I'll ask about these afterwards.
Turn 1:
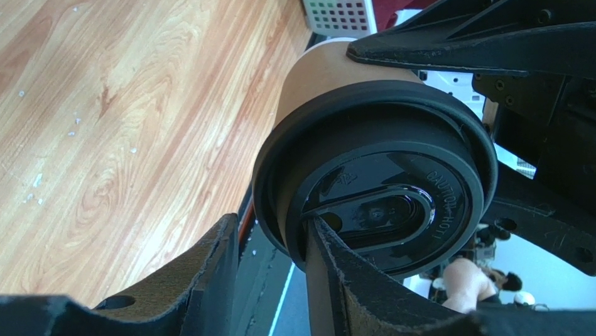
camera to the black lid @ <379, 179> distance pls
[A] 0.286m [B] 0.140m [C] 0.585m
B
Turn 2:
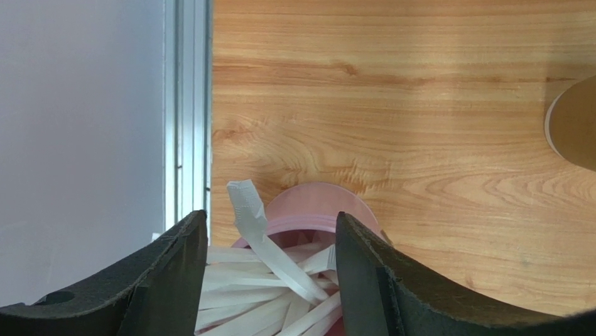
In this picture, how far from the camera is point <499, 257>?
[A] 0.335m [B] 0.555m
A
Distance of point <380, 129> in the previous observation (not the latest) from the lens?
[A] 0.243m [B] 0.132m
B
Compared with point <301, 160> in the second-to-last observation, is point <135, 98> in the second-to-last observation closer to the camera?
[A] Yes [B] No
B
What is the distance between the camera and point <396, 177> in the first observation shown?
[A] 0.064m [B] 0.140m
B
